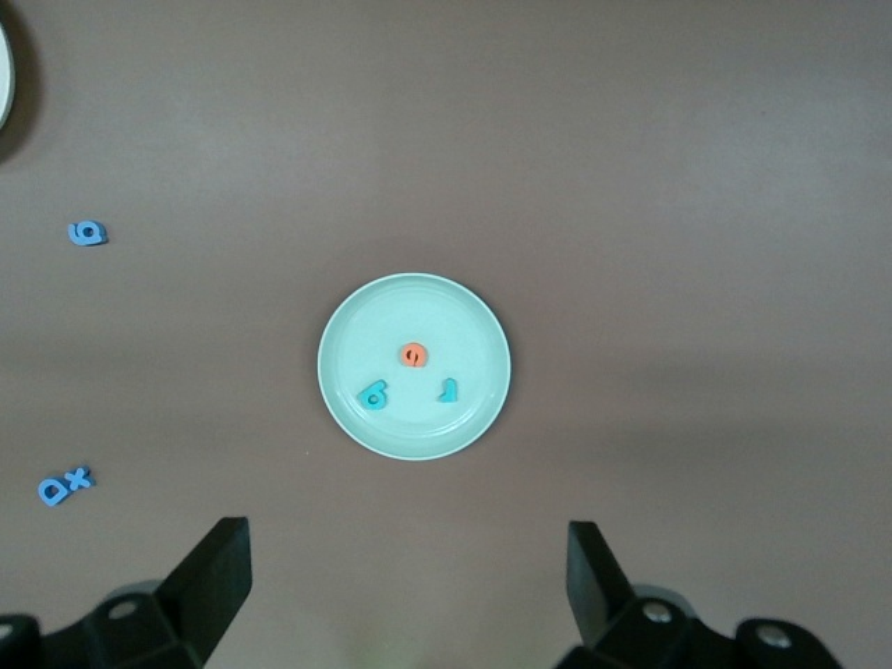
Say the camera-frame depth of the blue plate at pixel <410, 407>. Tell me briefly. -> Maybe 0.586 metres.
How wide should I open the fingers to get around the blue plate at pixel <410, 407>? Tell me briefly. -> It's about 0.198 metres across.
